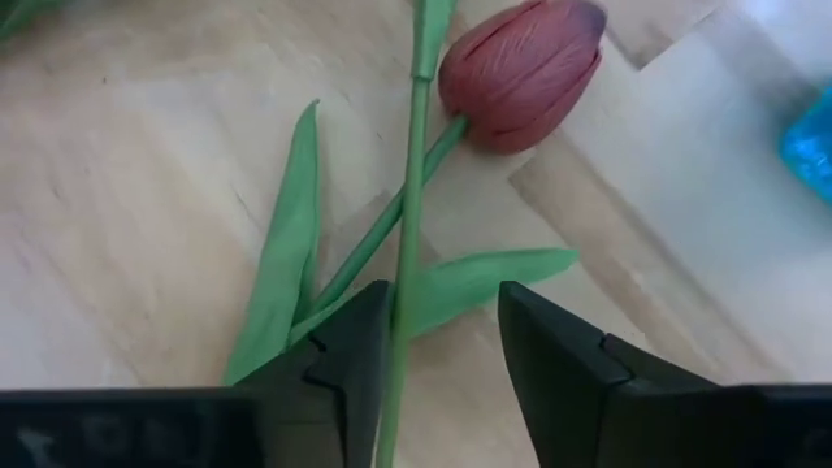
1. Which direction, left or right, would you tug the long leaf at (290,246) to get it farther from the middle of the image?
Left
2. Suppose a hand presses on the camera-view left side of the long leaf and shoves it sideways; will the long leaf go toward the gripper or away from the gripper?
Toward the gripper
